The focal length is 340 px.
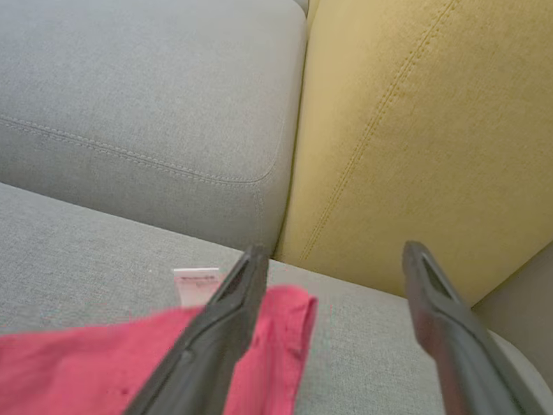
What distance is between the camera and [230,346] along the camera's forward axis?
8.0 centimetres

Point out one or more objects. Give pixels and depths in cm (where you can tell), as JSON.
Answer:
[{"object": "jersey", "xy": [58, 381], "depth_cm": 18.0}, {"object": "small white tag", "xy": [195, 284]}]

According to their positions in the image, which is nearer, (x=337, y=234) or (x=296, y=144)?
(x=337, y=234)

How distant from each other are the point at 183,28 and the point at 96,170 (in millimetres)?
357

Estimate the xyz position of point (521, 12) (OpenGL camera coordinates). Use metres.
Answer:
(0.185, 0.150, -0.241)

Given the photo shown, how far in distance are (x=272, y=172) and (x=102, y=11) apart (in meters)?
0.392

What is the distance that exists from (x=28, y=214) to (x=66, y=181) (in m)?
0.142

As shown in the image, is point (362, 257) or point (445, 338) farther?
point (362, 257)

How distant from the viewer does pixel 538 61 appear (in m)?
0.251

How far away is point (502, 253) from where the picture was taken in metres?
0.383

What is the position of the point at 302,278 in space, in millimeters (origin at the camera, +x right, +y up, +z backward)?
(25, -67, -321)

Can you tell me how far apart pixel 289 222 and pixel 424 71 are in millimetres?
269

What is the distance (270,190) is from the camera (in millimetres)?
474

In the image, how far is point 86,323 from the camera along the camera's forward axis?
0.721 ft

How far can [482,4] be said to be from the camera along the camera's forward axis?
248mm

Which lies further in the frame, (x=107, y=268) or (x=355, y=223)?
(x=355, y=223)

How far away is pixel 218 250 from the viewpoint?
12.62 inches

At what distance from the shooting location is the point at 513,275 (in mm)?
431
